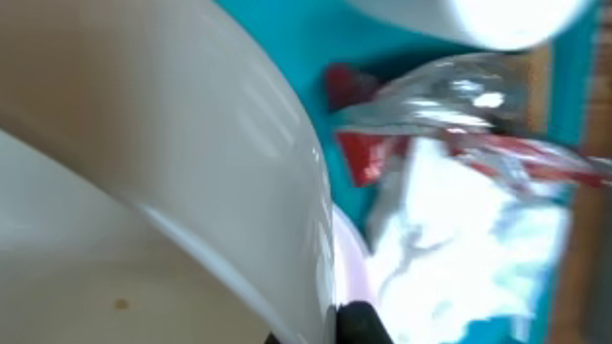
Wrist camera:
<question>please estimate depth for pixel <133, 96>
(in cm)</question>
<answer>Around 7.6 cm</answer>
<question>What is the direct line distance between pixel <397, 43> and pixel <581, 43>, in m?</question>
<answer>Around 0.090 m</answer>
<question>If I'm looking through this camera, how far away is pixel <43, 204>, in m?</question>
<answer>Around 0.155 m</answer>
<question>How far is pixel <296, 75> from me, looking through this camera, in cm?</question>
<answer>Around 26.4 cm</answer>
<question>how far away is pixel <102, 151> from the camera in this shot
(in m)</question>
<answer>Around 0.068 m</answer>
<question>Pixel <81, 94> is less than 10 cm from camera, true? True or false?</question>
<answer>True</answer>
